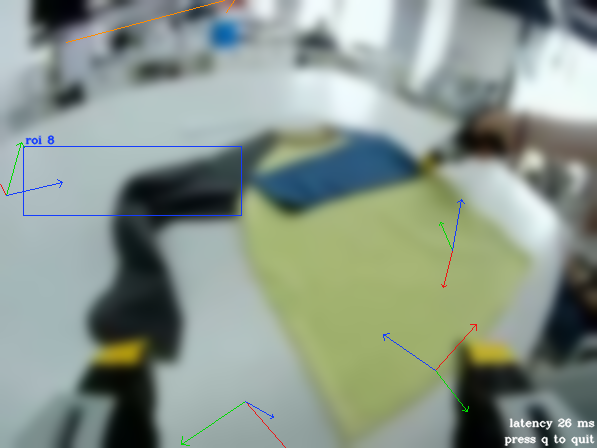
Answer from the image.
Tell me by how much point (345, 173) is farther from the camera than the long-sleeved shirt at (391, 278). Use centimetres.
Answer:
12.1
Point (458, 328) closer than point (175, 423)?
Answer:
No
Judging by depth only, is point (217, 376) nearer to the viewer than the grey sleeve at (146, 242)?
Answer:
Yes
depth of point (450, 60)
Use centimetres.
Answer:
330.3
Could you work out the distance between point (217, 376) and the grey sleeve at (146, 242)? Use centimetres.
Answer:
13.0
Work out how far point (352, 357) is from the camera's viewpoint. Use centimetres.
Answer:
17.8
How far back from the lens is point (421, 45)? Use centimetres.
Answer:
306.8
